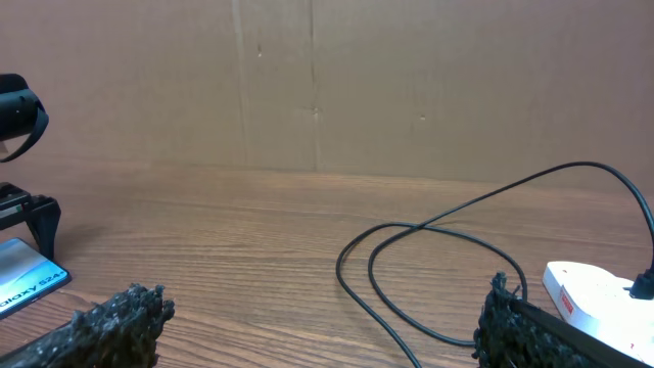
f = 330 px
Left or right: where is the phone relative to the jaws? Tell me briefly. To grasp the phone, the jaws have to slide left.
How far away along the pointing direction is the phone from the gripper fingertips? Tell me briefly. The gripper's remaining advance to be level with the phone is 0.228m.
